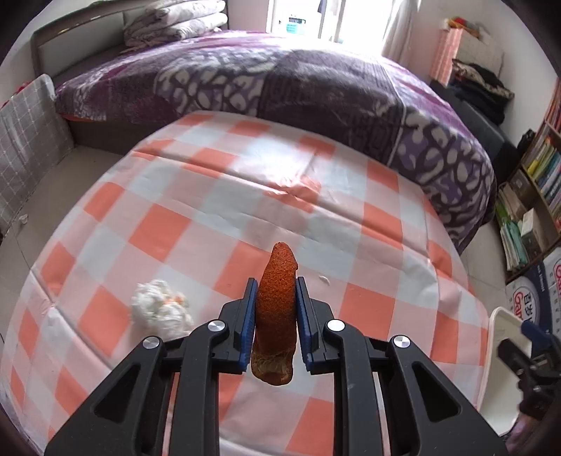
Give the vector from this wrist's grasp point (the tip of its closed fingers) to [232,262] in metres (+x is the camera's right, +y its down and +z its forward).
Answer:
(-0.040, -0.007, 0.066)

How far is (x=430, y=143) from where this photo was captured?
29.6cm

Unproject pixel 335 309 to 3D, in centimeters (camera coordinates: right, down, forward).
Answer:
(5.3, 6.9, 18.1)

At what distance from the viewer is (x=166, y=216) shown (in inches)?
8.42

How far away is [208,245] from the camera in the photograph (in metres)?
0.20

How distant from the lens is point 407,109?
0.29 metres

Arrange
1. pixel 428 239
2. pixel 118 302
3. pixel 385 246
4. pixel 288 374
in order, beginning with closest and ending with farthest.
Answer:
pixel 288 374 < pixel 118 302 < pixel 385 246 < pixel 428 239

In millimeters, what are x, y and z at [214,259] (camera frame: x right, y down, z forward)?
(-58, 25, 197)

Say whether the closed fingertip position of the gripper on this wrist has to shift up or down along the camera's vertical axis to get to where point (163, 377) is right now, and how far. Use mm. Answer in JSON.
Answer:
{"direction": "down", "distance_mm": 16}

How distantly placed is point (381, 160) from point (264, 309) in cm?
35.3

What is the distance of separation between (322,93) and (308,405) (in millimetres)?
428

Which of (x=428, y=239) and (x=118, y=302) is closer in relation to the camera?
(x=118, y=302)

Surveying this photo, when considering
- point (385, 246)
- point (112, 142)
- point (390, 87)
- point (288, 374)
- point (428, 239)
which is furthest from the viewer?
point (112, 142)

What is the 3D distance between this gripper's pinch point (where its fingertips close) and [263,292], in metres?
0.03

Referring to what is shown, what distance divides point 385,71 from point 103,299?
90.6 centimetres

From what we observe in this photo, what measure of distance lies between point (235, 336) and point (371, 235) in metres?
0.19

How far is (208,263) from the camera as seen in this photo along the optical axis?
194 millimetres

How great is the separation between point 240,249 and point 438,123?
418mm

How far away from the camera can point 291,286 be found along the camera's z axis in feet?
0.36

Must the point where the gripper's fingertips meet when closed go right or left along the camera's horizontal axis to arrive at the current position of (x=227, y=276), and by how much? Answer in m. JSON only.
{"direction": "left", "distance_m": 0.044}

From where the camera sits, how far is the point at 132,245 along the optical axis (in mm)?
192

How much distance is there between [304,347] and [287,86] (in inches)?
15.54

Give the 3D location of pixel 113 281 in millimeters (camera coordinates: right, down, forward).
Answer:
(-163, 49, 169)

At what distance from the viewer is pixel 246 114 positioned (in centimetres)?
37.8

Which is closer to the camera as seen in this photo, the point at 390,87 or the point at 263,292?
the point at 263,292

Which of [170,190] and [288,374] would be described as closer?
[288,374]

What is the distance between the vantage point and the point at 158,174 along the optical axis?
24.2cm
